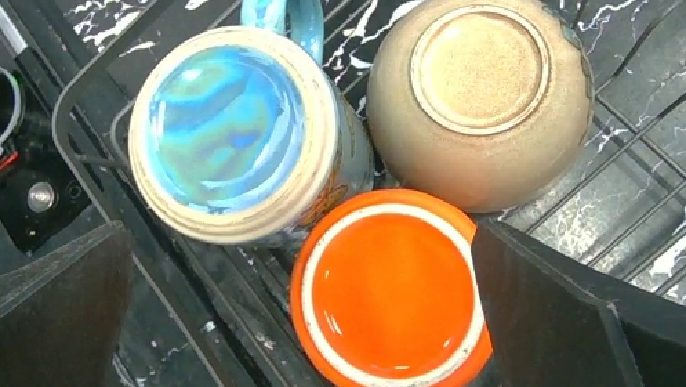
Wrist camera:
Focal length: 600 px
Which way does the white-and-tan bowl at (483, 94) travel if it's shoved inward, toward the photo's middle, left or right?
Left

For someone facing the camera, would it be right to tell them the blue patterned mug at (233, 133) is on their right compared to the orange mug at (391, 296)?
Yes

Dragging the mouse pointer from the orange mug at (391, 296) to the blue patterned mug at (233, 133) in this image, which way would it move, left or right?
Left

